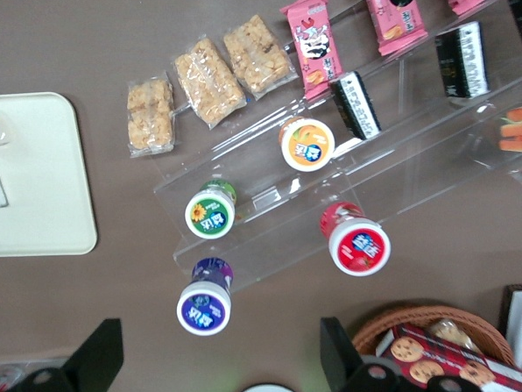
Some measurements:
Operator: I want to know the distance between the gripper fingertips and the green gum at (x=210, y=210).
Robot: 230 mm
